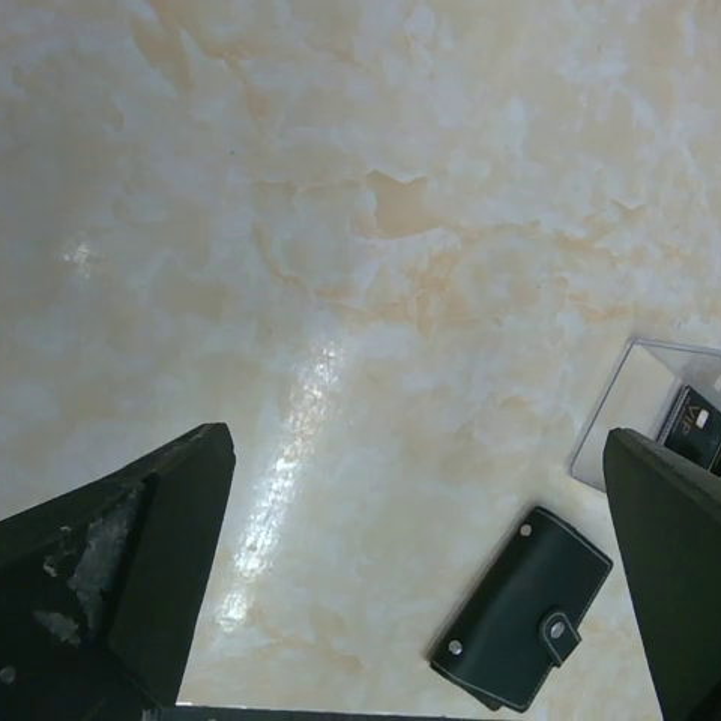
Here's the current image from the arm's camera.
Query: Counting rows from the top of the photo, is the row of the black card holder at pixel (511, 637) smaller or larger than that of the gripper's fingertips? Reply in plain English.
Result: The row number is larger for the black card holder at pixel (511, 637).
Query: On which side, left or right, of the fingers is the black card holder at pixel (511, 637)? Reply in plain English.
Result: To center on the black card holder at pixel (511, 637), the arm must translate right.
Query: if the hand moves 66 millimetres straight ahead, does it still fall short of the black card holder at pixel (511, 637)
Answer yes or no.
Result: No.
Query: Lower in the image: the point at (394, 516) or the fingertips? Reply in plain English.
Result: The point at (394, 516) is lower in the image.
